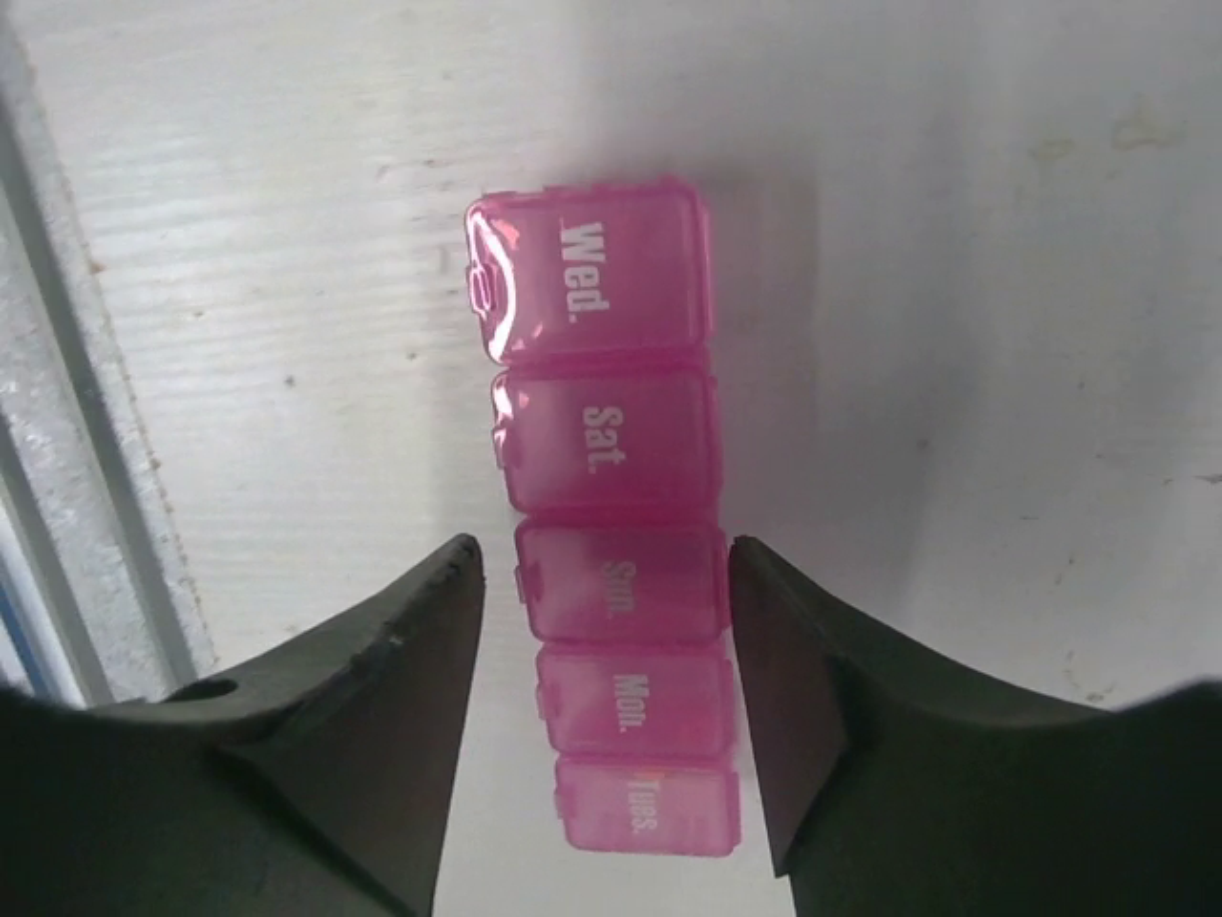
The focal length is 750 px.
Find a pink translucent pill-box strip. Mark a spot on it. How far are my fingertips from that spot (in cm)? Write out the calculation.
Where the fingertips would meet: at (606, 552), depth: about 14.9 cm
Pink translucent pill-box strip: at (638, 807), depth: about 15.8 cm
Forward = object depth - fingertip depth = 15.8 - 14.9 = 0.9 cm
Right of the fingertips: about 0.7 cm
Down from the fingertips: about 5.6 cm
Total distance = sqrt(forward^2 + right^2 + down^2) = sqrt(0.9^2 + 0.7^2 + 5.6^2) = 5.7 cm
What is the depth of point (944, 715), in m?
0.06
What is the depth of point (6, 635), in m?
0.20
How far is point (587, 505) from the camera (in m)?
0.14
